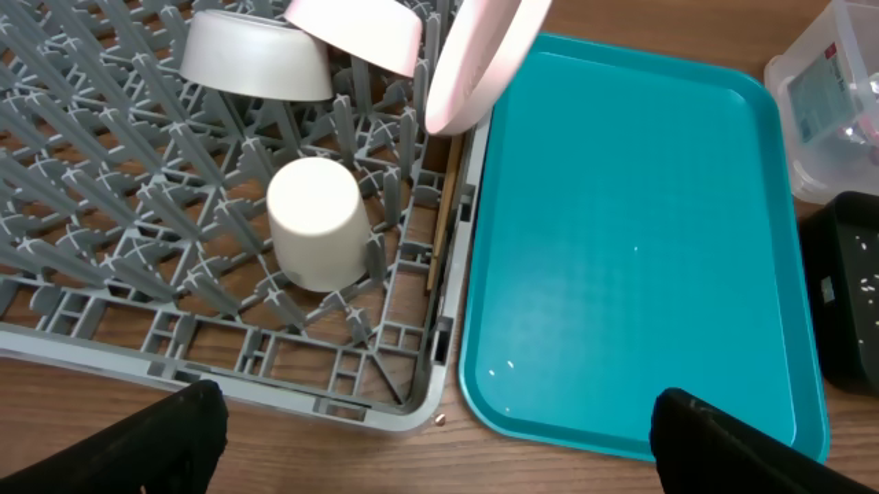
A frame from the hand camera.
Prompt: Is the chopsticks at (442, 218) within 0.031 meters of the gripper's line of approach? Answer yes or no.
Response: no

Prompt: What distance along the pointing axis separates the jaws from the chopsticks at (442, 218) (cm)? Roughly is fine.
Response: 28 centimeters

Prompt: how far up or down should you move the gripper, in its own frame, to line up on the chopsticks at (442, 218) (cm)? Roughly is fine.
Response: down by 7 centimeters

